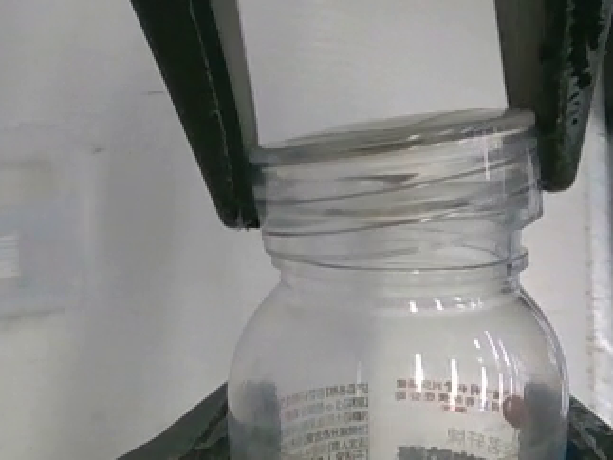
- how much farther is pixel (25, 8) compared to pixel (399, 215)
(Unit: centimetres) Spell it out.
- twenty centimetres
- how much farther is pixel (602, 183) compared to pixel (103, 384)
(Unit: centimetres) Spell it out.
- five centimetres
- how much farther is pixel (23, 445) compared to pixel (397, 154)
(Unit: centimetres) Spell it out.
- fifteen centimetres
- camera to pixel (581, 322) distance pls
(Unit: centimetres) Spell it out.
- twenty-seven centimetres
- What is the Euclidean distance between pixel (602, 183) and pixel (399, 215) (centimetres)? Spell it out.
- twenty-three centimetres
